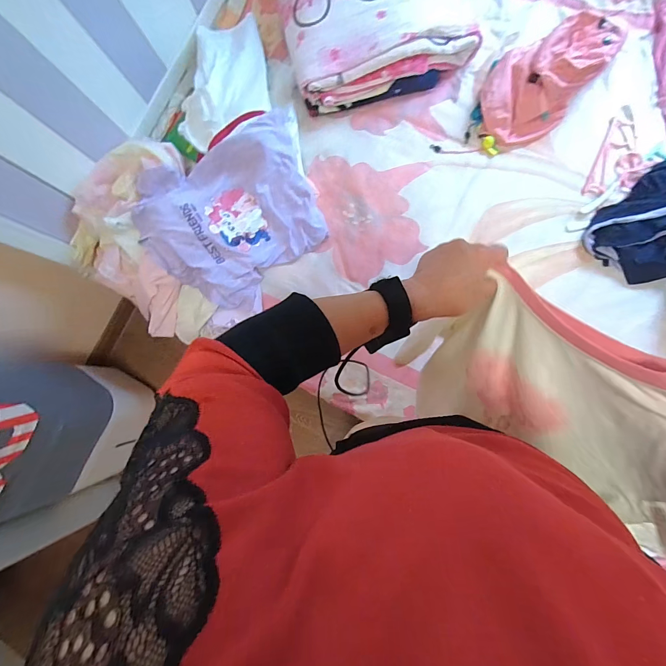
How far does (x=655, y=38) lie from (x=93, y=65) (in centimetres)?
150.1

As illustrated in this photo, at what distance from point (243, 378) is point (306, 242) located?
0.76 metres

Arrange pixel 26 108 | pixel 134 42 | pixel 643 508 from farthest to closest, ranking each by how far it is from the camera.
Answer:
pixel 134 42 → pixel 26 108 → pixel 643 508

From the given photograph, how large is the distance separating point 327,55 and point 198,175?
1.565 feet

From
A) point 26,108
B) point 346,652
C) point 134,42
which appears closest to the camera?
point 346,652

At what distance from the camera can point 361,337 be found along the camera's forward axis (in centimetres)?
33.2

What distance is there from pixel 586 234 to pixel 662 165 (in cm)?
24.9

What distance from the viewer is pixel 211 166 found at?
93.3cm

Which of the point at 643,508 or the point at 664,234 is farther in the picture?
the point at 664,234

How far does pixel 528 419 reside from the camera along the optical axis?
457mm

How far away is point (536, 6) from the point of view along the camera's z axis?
98.5 centimetres

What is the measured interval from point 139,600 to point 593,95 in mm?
1365

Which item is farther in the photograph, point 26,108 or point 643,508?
point 26,108

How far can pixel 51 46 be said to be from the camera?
770 millimetres

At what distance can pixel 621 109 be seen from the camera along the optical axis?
35.28 inches

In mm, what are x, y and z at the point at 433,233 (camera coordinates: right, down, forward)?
(279, -275, 929)

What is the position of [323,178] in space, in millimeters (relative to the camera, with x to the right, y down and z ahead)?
(-26, -452, 982)

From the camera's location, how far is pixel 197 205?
894 millimetres

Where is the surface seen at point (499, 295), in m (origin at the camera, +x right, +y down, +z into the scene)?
(0.199, -0.045, 0.402)

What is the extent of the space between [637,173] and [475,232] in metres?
0.42

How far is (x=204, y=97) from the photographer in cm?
95.1

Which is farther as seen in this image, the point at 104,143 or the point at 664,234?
the point at 104,143

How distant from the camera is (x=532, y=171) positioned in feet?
2.99
